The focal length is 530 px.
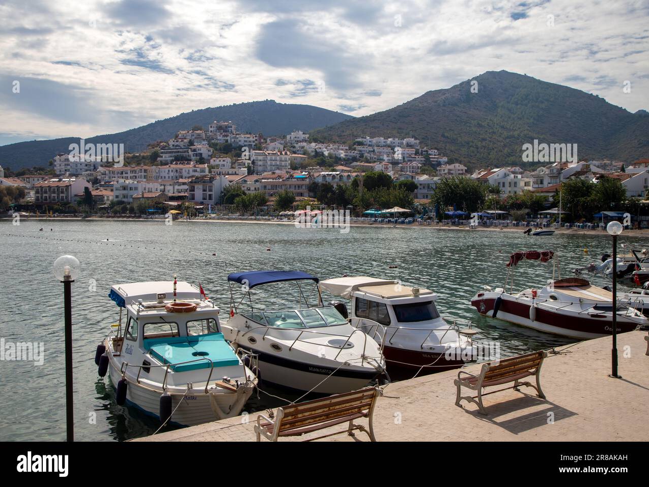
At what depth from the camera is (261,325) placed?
47.3 ft

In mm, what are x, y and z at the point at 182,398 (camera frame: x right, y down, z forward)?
(-2893, 3160, 10768)

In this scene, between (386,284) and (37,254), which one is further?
(37,254)

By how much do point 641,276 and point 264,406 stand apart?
1163 inches

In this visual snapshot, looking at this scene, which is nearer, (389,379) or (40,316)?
(389,379)

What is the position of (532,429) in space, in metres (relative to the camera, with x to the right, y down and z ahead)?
(3.44, 3.07, 8.72)

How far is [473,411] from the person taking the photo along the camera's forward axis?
947 cm

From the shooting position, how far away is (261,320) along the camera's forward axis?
14.7 meters

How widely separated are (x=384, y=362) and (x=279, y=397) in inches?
106

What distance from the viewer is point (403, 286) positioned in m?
17.9

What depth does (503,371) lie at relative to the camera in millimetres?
9741

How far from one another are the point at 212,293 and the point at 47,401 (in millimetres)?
15701

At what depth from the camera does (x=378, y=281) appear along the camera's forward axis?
17867 millimetres

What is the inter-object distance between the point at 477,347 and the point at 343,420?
10129 millimetres

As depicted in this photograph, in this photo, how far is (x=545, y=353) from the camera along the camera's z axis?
10175mm

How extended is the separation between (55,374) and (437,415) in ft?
39.9

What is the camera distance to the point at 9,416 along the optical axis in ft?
42.3

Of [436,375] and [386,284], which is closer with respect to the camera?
[436,375]

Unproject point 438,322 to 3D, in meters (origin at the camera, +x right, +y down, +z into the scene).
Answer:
(3.47, 2.40, 16.08)

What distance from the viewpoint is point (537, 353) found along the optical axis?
10284 millimetres
